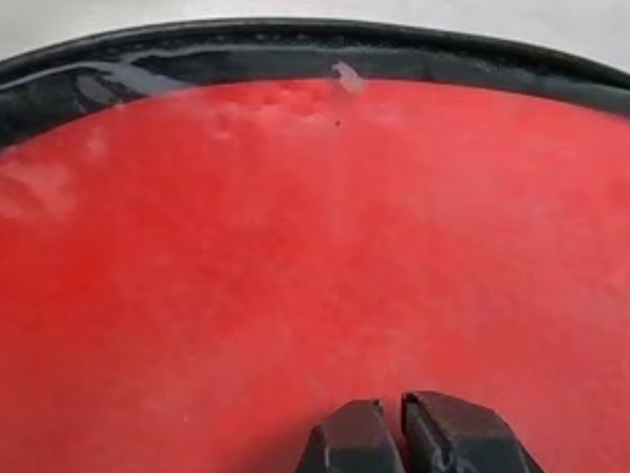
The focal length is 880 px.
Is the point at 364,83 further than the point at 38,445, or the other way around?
the point at 364,83

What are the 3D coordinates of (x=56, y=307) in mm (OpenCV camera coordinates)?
(-33, 9, 113)

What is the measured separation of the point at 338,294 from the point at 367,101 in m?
0.038

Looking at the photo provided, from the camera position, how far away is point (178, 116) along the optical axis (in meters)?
0.137

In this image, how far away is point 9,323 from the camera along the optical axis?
0.362 ft

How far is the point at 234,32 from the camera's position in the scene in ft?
0.482

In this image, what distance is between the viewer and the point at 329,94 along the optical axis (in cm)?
14.4

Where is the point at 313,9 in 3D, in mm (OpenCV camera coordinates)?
(0, -49, 197)

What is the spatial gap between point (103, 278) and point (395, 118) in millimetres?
54

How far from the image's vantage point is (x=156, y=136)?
0.439ft

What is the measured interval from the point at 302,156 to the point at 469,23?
0.269 ft

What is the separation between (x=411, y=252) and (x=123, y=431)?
0.048m

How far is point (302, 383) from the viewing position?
110mm

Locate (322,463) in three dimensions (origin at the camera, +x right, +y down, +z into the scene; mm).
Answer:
(1, 21, 79)

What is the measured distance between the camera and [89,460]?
0.328 feet

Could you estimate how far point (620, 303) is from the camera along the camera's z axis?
124 mm

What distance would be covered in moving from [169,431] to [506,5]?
5.55 inches

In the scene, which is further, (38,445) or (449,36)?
(449,36)

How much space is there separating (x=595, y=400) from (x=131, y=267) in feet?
0.210

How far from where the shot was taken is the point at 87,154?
13.0 centimetres
